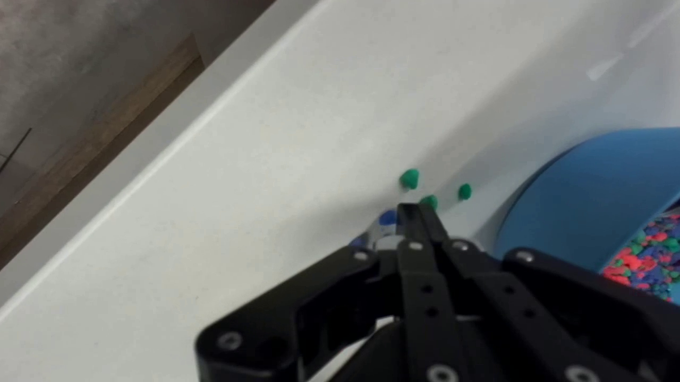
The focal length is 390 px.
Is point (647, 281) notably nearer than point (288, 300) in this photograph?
No

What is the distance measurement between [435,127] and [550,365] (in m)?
0.107

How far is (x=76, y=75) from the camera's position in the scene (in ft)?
2.710

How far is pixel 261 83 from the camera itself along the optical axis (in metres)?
0.127

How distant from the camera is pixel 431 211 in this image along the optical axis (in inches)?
6.25

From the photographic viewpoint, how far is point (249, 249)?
0.159m

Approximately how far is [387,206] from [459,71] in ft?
0.207

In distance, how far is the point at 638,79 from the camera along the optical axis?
18.8cm

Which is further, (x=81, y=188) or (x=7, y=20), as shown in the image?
(x=7, y=20)

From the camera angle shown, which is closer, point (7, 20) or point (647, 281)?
point (647, 281)

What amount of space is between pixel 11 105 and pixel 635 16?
1.046m

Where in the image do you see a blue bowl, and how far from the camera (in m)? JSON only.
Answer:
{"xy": [563, 201], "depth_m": 0.162}

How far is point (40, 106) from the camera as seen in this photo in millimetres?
831

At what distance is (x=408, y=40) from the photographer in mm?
137

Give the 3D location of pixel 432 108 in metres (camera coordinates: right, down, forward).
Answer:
(0.036, -0.034, 0.155)

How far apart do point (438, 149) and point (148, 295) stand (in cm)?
13.2

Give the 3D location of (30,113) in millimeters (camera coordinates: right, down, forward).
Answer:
(-664, -169, 831)

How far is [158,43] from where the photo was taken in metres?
0.849
